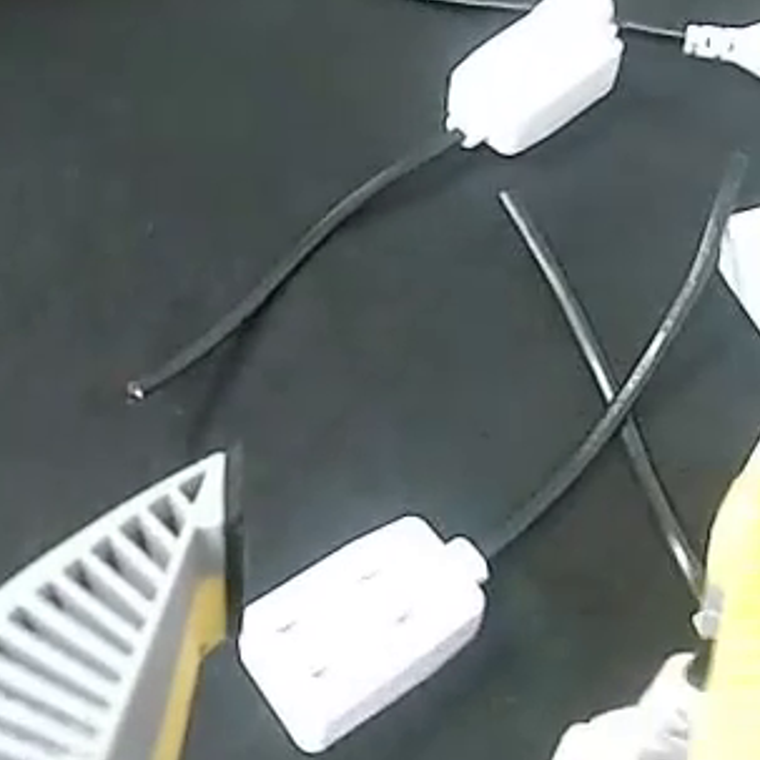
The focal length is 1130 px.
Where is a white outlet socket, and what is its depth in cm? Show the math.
Position in the image: (357, 633)
Opposite edges: (261, 694), (478, 549)
Span in pixels = √((478 - 261)² + (694 - 549)²) = 261 px
Physical span ≈ 5.7 cm
Distance = focal length × physical span / span in pixels = 1130 × 5.7 / 261 = 24.7 cm
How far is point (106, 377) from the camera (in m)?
0.289
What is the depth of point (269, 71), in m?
0.344
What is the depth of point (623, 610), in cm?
25.2
